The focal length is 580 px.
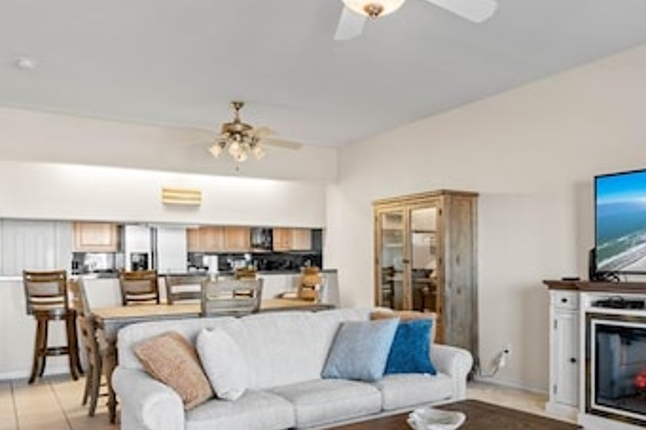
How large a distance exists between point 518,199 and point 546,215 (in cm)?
35

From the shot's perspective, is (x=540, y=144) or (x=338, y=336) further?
(x=540, y=144)

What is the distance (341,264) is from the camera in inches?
299

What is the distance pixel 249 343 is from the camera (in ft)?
11.3

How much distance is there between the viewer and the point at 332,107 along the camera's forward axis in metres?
5.80

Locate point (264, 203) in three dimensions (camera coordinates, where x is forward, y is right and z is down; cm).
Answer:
(753, -71, -13)

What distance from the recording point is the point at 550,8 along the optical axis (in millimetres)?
3416

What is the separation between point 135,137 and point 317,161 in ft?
7.32

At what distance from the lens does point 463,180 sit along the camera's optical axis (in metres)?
5.61

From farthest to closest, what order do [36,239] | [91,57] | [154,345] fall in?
[36,239] > [91,57] > [154,345]

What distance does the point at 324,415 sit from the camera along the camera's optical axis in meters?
3.05

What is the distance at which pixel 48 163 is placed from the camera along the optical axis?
6.31 meters

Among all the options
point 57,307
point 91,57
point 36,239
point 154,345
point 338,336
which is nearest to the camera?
point 154,345

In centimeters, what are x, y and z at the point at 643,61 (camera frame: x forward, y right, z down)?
(394, 229, -109)

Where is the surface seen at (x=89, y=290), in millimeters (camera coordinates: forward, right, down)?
(6440, -2421, 816)

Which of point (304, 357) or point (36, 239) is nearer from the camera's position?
point (304, 357)

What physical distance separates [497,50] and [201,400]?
3.05 metres

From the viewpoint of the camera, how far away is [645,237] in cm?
375

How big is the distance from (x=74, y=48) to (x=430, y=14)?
252 centimetres

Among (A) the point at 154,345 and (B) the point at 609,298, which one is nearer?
(A) the point at 154,345

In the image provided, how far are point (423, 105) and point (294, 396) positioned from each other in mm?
3469

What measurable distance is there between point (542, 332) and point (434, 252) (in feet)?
3.95

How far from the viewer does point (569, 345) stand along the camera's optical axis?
3998 mm
